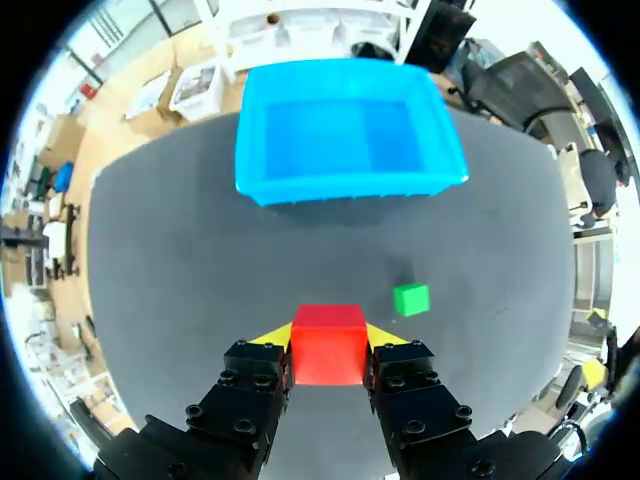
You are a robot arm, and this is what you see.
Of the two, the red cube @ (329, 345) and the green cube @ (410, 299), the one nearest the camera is the red cube.
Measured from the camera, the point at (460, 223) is 25cm away.
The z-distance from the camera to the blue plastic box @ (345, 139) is 25cm.
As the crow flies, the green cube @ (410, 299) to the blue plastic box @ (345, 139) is 21cm.
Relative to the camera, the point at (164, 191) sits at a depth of 23cm.
